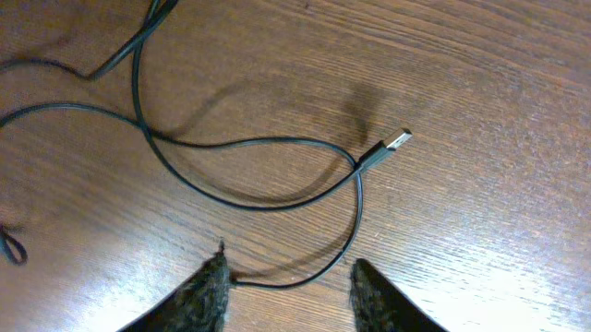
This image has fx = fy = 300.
| the point at (296, 313) vs the point at (377, 100) closest | the point at (377, 100) |
| depth to the point at (207, 72) | 7 inches |
| the point at (234, 114) distance from lens | 7 inches |
